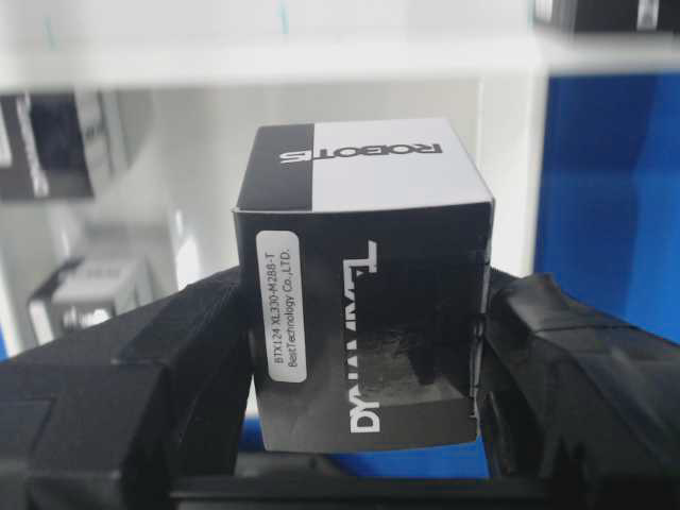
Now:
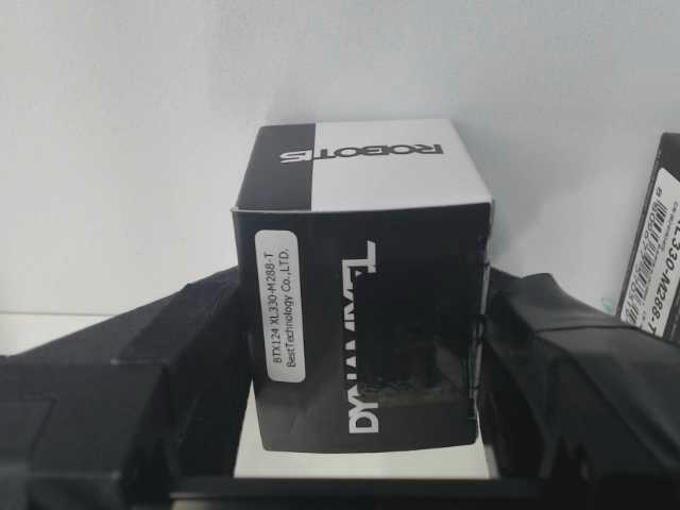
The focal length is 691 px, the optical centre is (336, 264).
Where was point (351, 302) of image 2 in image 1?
moved
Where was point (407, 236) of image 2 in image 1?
moved
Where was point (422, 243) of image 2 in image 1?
moved
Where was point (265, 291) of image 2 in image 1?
moved
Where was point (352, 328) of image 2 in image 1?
moved
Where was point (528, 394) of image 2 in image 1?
on the gripper
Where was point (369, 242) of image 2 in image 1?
moved
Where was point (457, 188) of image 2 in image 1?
moved
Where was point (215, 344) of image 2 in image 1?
on the gripper
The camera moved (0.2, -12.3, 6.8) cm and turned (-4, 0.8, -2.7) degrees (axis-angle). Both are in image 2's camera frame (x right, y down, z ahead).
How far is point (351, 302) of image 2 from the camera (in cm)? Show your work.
Match in image 1: it moved, so can't triangulate
Depth ~ 13.0 cm
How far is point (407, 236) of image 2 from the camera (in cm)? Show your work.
Match in image 1: it moved, so can't triangulate
Depth ~ 12.4 cm
